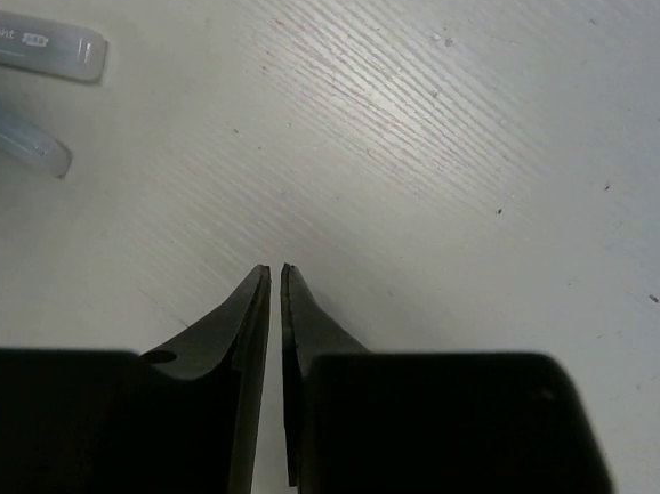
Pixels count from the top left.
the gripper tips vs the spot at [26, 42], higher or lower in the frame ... lower
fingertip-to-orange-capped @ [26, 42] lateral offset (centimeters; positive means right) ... -11.9
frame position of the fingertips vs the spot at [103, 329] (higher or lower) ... higher
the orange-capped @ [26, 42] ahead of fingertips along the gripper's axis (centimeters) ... 11.4
